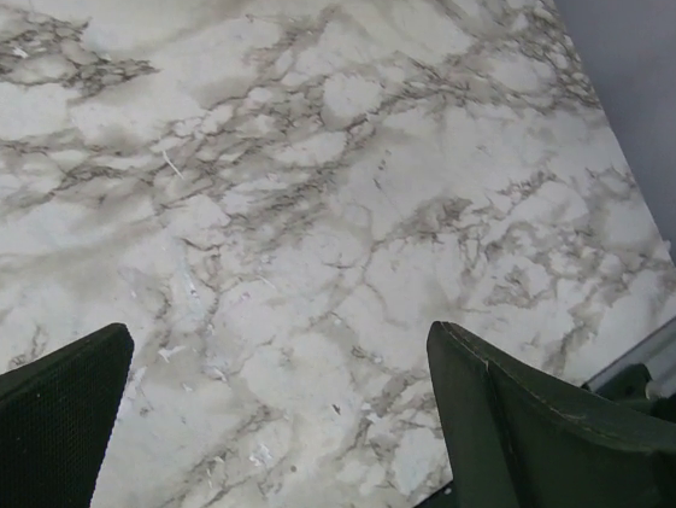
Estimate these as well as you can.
| point (197, 354) depth | 34.3 cm. |
| closest to lens, point (101, 274) or point (552, 272) | Point (101, 274). |
| point (172, 310) range from camera | 34.3 cm. |
| dist point (236, 384) to point (57, 16) | 28.7 cm. |
| point (236, 384) distance from lens | 35.1 cm. |
